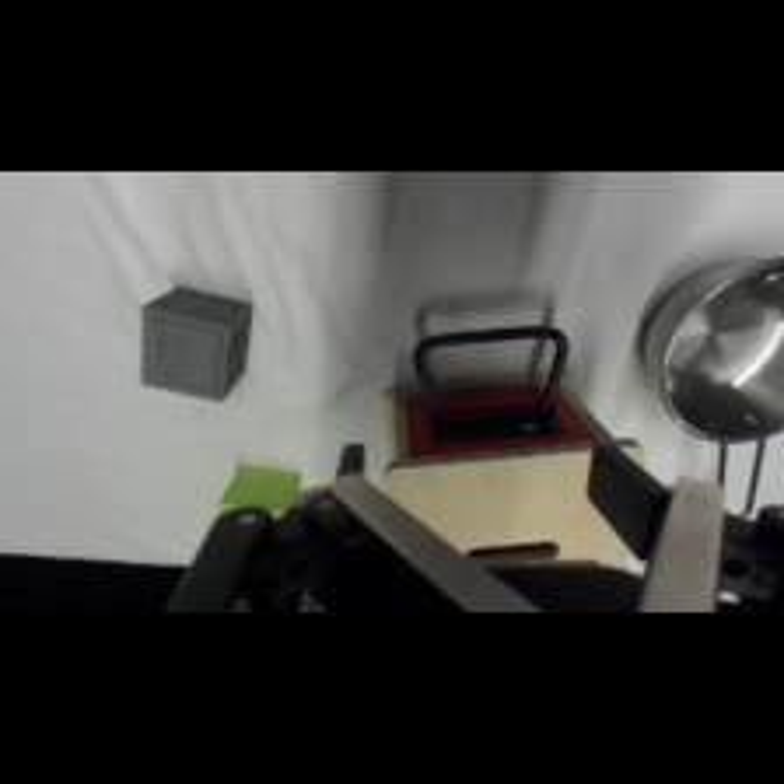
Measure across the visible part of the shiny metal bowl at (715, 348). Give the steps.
True size ~ 12.7 cm
Opposite edges: (714, 267), (714, 439)
Size in the image = 439 - 267 = 172 px
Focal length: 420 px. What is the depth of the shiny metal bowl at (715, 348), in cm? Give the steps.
Distance = focal length * true size / size in the image = 420 * 12.7 / 172 = 31.0 cm
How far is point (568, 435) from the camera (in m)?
0.283
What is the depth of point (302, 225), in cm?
29.4
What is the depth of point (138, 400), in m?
0.351
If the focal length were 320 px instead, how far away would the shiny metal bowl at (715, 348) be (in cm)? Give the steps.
Distance = focal length * true size / size in the image = 320 * 12.7 / 172 = 23.6 cm
